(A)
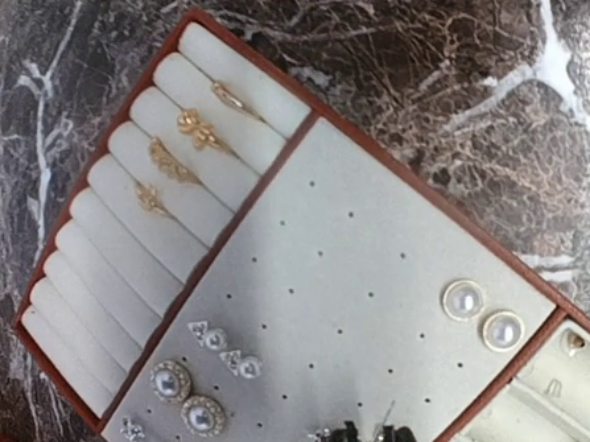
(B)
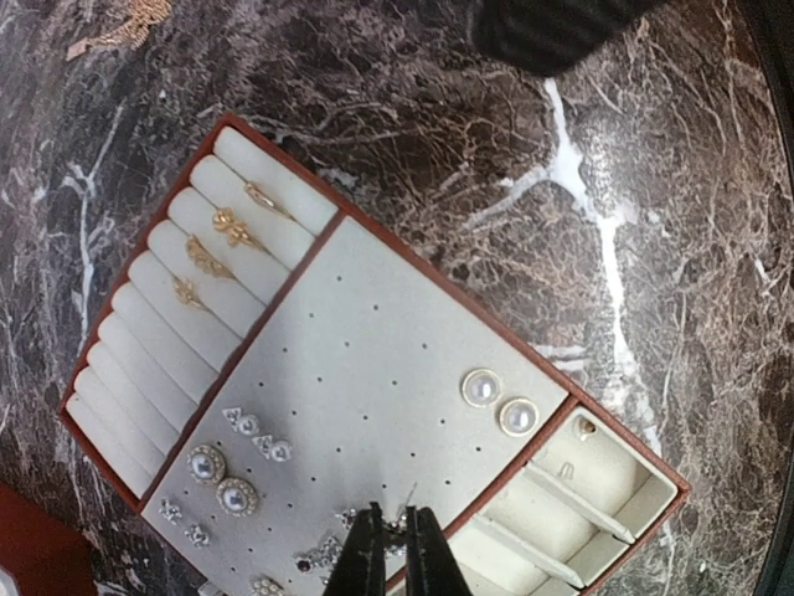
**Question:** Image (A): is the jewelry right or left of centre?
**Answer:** Left

